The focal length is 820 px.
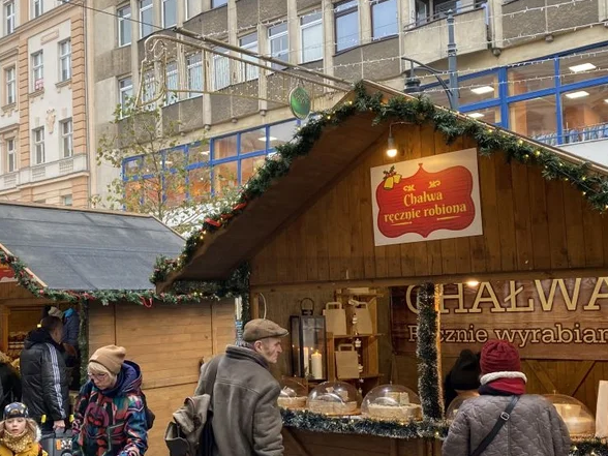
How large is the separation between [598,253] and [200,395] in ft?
8.10

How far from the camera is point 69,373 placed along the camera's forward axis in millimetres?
8656

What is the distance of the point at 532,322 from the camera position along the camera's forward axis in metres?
7.30

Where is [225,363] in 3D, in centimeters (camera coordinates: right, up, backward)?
(-46, -81, -482)

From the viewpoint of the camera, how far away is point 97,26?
31051 mm

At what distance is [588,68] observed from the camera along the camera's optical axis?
62.7ft

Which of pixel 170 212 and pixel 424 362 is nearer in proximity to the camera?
pixel 424 362

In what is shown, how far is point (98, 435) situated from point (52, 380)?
9.50 feet

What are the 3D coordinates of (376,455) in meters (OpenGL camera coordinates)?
(0.50, -1.56, -5.61)

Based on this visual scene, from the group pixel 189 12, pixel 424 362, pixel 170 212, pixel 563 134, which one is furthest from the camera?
pixel 189 12

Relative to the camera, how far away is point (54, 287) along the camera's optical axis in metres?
7.81

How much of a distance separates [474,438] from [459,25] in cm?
1797

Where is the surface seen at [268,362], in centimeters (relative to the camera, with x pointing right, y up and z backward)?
(-22, -81, -490)

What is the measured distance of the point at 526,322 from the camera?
24.0 ft

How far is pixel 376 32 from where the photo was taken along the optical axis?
895 inches

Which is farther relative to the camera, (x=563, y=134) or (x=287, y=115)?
(x=287, y=115)

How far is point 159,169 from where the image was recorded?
75.0 feet

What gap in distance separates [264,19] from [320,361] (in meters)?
19.7

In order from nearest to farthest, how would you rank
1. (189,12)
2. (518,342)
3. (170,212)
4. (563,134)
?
(518,342), (563,134), (170,212), (189,12)

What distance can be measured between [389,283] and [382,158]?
2.92 ft

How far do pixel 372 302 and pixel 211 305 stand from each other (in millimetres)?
2376

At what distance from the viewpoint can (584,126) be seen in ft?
63.3
